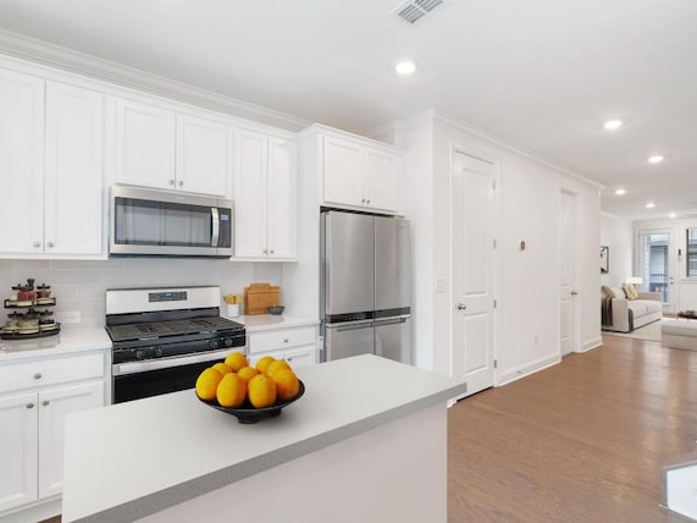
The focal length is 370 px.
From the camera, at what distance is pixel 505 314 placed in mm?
4192

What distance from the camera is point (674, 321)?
611 cm

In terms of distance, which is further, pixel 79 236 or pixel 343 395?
pixel 79 236

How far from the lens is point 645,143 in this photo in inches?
162

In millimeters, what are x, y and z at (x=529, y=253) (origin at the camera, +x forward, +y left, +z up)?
(4581, -2249, 98)

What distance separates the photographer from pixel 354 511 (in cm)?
107

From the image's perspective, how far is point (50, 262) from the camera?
7.96 feet

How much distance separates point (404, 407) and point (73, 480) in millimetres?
815

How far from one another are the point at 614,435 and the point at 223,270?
341cm

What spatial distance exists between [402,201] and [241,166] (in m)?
1.52

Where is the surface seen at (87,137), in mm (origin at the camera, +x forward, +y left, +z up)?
(2267, 1548, 736)

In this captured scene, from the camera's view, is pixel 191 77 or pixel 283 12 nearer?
pixel 283 12

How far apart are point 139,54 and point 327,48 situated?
1236 mm

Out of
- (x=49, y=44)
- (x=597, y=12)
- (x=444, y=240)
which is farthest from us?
(x=444, y=240)

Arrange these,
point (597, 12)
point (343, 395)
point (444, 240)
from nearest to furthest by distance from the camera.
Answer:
point (343, 395) < point (597, 12) < point (444, 240)

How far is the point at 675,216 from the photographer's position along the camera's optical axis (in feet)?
31.6

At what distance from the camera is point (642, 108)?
320cm

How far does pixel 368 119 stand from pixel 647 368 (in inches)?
187

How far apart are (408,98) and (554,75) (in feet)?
3.53

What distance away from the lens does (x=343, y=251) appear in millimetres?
2955

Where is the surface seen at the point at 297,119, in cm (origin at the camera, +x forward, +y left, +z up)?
(349, 47, 132)

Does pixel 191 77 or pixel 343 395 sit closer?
pixel 343 395

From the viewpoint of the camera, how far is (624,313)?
7143 mm
